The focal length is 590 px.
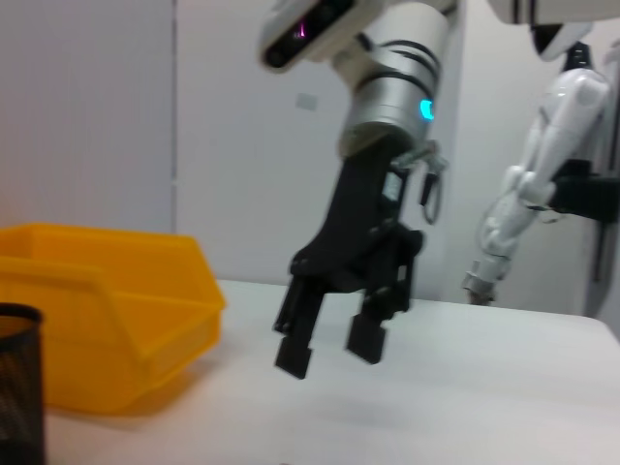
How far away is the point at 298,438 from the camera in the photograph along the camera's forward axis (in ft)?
1.44

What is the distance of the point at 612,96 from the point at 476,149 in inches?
26.77

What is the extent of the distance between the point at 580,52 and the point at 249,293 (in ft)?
5.15

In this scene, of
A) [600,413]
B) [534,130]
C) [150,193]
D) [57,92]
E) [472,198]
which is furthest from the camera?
[472,198]

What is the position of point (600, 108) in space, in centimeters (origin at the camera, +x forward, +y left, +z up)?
(172.2, -85.7, 36.3)

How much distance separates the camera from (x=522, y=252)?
98.18 inches

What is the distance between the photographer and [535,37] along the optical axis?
190.9 cm

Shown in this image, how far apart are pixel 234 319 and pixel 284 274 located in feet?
0.57

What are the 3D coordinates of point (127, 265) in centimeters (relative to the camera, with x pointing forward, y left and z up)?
(57.1, 17.0, -3.0)

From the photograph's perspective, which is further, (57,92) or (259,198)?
(259,198)

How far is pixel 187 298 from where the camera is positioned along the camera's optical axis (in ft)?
1.83

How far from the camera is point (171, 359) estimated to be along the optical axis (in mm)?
469

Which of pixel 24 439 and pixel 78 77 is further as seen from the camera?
pixel 78 77

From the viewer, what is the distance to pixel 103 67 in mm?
698

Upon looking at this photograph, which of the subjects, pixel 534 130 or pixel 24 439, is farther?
pixel 534 130

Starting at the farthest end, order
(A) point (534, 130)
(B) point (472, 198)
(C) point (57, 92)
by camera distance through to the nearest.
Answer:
(B) point (472, 198) > (A) point (534, 130) > (C) point (57, 92)

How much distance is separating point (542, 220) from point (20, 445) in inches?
94.56

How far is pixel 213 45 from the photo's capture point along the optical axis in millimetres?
836

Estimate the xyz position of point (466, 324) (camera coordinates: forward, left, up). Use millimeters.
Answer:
(709, -195, -107)

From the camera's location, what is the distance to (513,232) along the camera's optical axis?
6.105 feet

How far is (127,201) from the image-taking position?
0.77 meters

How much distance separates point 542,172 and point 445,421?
4.943 ft

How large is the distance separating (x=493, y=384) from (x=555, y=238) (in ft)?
6.91
